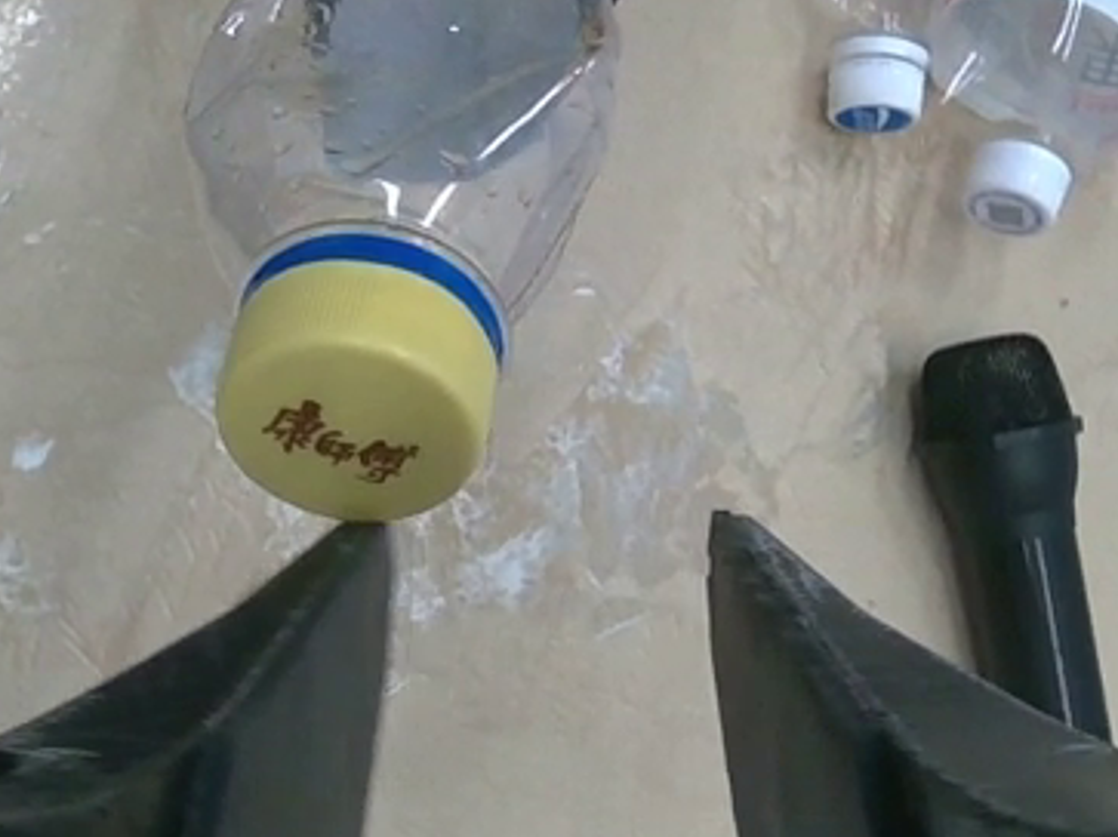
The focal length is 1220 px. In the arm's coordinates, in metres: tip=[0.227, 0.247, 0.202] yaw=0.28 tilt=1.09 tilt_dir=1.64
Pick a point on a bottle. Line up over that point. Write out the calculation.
Bottle: at (405, 72)
Spot straight below the gripper: (285, 581)
Gap right in the picture ≈ -0.020 m, after correcting for the viewing angle (in raw pixels, the point is right of the landing spot)
Gap up in the picture ≈ 0.056 m
Picture right, in the arm's axes = (cos(yaw), sin(yaw)) = (cos(0.28), sin(0.28)) = (0.961, 0.276)
Picture up, in the arm's axes = (-sin(yaw), cos(yaw)) = (-0.276, 0.961)
Move = gap right × picture right + gap up × picture up = -0.020 × (0.961, 0.276) + 0.056 × (-0.276, 0.961) = (-0.035, 0.048) m
New position = tip + move = (0.227, 0.247) + (-0.035, 0.048) = (0.192, 0.295) m
Distance to move = √((-0.035)² + 0.048²) = 0.059 m
Already lined up (within 0.02 m)? 0.059 ≥ 0.02, so no
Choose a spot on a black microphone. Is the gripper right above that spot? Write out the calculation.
Black microphone: at (996, 416)
Spot straight below the gripper: (285, 581)
Gap right in the picture ≈ 0.205 m
Gap up in the picture ≈ 0.050 m
Picture right, in the arm's axes = (cos(yaw), sin(yaw)) = (cos(0.28), sin(0.28)) = (0.961, 0.276)
Picture up, in the arm's axes = (-sin(yaw), cos(yaw)) = (-0.276, 0.961)
Move = gap right × picture right + gap up × picture up = 0.205 × (0.961, 0.276) + 0.050 × (-0.276, 0.961) = (0.183, 0.105) m
New position = tip + move = (0.227, 0.247) + (0.183, 0.105) = (0.410, 0.352) m
Distance to move = √(0.183² + 0.105²) = 0.211 m
Lined up (within 0.02 m)? 0.211 ≥ 0.02, so no
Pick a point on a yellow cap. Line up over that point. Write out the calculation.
Yellow cap: at (358, 386)
Spot straight below the gripper: (285, 581)
Gap right in the picture ≈ -0.028 m, after correcting for the viewing angle (in raw pixels, the point is right of the landing spot)
Gap up in the picture ≈ 0.014 m
Picture right, in the arm's axes = (cos(yaw), sin(yaw)) = (cos(0.28), sin(0.28)) = (0.961, 0.276)
Picture up, in the arm's axes = (-sin(yaw), cos(yaw)) = (-0.276, 0.961)
Move = gap right × picture right + gap up × picture up = -0.028 × (0.961, 0.276) + 0.014 × (-0.276, 0.961) = (-0.031, 0.006) m
New position = tip + move = (0.227, 0.247) + (-0.031, 0.006) = (0.196, 0.253) m
Distance to move = √((-0.031)² + 0.006²) = 0.032 m
Already lined up (within 0.02 m)? 0.032 ≥ 0.02, so no
